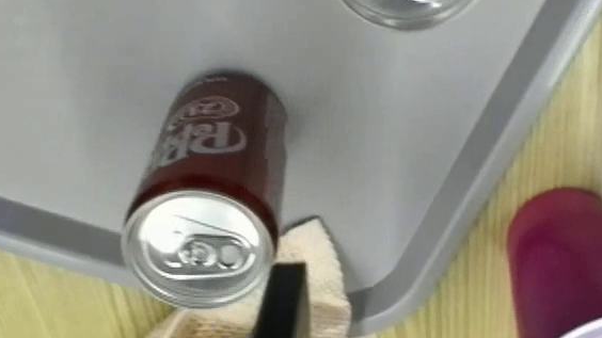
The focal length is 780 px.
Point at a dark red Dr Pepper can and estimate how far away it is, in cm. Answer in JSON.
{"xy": [201, 229], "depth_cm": 27.8}
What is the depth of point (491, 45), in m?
0.36
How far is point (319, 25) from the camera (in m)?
0.35
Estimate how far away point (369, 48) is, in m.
0.35
